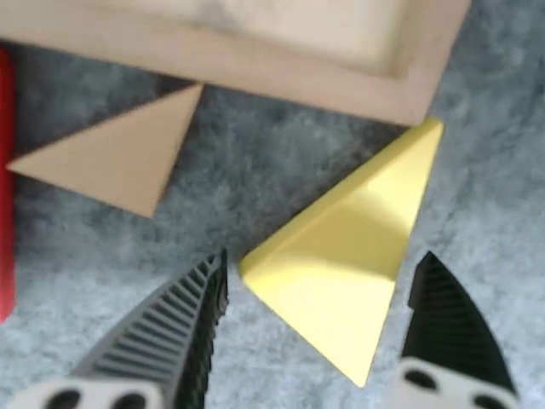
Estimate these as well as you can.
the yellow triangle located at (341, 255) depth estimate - 4.9 inches
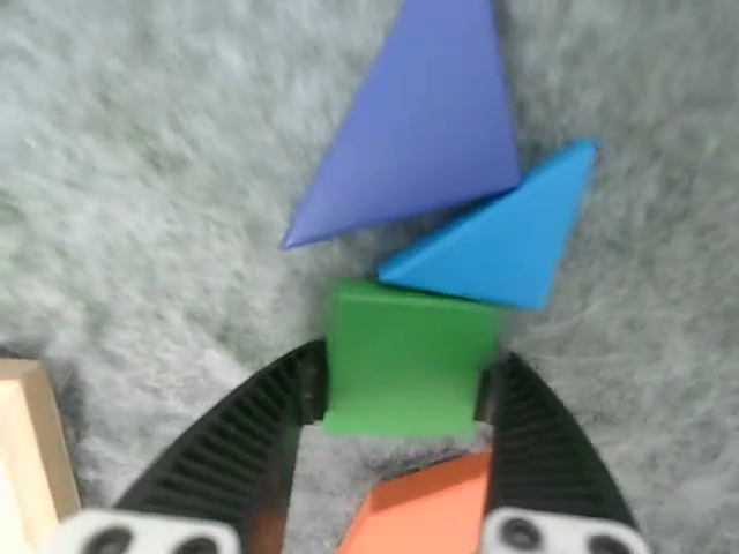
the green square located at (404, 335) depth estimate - 4.3 inches
